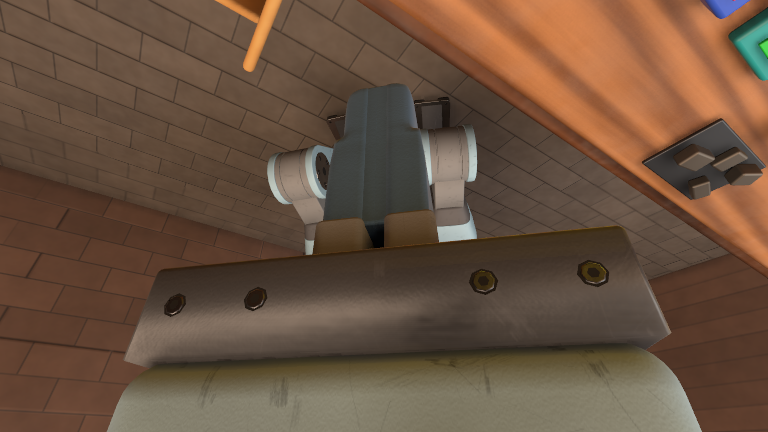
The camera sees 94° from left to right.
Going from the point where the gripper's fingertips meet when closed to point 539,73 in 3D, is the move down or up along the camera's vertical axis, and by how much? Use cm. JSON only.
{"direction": "up", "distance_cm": 10.2}

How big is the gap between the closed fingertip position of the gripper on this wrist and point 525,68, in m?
0.261

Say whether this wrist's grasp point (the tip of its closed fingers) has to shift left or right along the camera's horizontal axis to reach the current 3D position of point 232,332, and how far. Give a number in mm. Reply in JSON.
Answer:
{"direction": "left", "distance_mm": 30}

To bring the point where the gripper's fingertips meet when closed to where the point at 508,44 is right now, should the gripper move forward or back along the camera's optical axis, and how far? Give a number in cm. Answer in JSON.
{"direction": "forward", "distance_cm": 18.2}

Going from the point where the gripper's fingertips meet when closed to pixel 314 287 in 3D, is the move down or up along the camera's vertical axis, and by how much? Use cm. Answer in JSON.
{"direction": "down", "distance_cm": 4.4}

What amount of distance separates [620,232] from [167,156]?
5.517 ft

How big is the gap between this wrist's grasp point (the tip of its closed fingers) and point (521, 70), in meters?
0.260

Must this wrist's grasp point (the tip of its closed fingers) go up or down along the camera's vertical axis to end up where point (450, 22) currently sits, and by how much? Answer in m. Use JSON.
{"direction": "up", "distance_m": 0.129}

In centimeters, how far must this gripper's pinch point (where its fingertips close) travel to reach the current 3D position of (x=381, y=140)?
3.1

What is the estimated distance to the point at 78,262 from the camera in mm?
1486

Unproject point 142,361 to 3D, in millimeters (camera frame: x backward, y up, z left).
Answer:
(-68, -28, 46)

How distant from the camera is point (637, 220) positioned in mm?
1825

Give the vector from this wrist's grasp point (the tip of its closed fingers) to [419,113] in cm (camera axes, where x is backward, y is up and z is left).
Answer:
(-111.1, 32.4, -12.1)

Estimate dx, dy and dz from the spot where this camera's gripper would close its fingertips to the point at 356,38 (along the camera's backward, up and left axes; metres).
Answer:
(-0.916, 0.487, 0.082)

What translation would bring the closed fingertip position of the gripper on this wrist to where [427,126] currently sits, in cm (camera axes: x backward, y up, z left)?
(-113.1, 28.4, -15.1)

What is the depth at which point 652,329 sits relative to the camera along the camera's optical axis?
5.3cm

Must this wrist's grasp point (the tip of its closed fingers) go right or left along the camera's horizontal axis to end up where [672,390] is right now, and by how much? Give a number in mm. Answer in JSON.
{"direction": "right", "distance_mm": 38}

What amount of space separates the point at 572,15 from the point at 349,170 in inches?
11.65

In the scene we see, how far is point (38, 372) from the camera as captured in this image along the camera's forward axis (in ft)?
4.170

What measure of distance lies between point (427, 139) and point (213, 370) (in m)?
0.745
